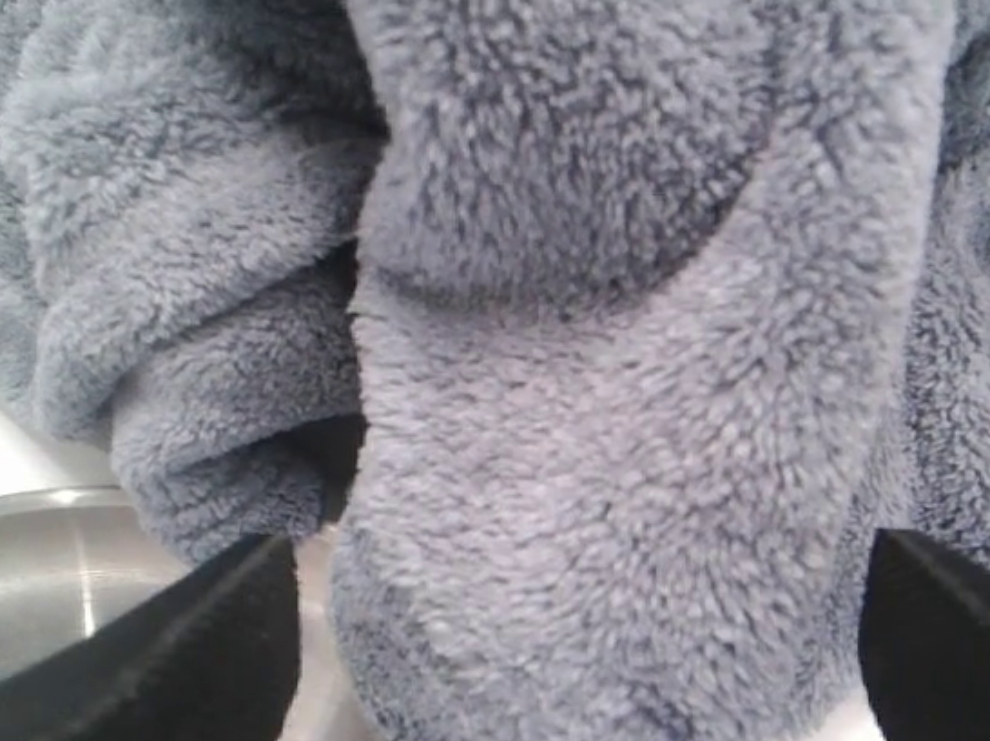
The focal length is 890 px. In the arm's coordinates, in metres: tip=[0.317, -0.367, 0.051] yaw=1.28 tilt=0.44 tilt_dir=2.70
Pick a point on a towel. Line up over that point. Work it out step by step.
Towel: at (189, 144)
Going straight down, the gripper lands at: (587, 632)
Offset right in the picture ≈ -0.060 m
Offset up in the picture ≈ 0.072 m
Picture right, in the arm's axes = (cos(yaw), sin(yaw)) = (cos(1.28), sin(1.28)) = (0.287, 0.958)
Picture up, in the arm's axes = (-sin(yaw), cos(yaw)) = (-0.958, 0.287)
Move = offset right · picture right + offset up · picture up = -0.060 · (0.287, 0.958) + 0.072 · (-0.958, 0.287) = (-0.086, -0.037) m
Goal = tip + move = (0.317, -0.367) + (-0.086, -0.037) = (0.231, -0.404) m
Length of the move = √((-0.086)² + (-0.037)²) = 0.094 m
Lined up already (within 0.02 m)? 0.094 ≥ 0.02, so no
